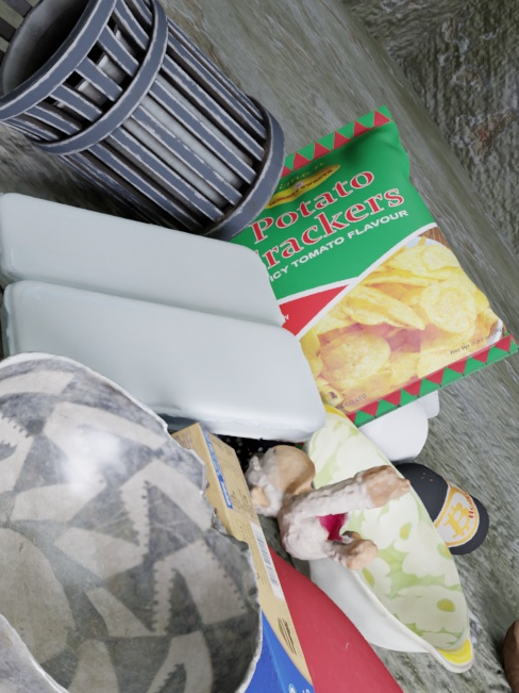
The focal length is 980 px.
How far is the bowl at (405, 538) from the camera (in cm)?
72.0
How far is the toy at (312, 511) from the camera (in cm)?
60.6
